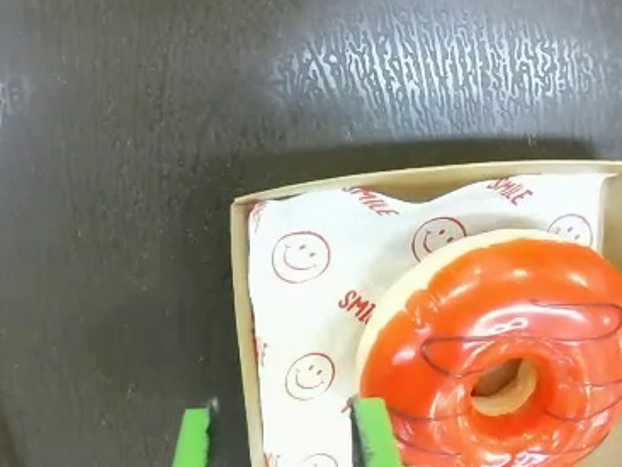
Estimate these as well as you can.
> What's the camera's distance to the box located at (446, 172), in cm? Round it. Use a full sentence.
In camera coordinates, the box located at (446, 172) has a depth of 17 centimeters.
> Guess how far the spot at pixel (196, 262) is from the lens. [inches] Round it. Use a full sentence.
The distance between the lens and the spot at pixel (196, 262) is 8 inches.
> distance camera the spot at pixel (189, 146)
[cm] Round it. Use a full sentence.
From the lens, the spot at pixel (189, 146) is about 19 centimeters away.
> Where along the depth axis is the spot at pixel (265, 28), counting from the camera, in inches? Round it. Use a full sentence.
Relative to the camera, the spot at pixel (265, 28) sits at a depth of 7 inches.
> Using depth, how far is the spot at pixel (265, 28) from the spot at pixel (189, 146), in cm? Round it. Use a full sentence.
The Euclidean distance from the spot at pixel (265, 28) to the spot at pixel (189, 146) measures 4 centimeters.
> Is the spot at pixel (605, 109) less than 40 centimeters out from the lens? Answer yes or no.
yes
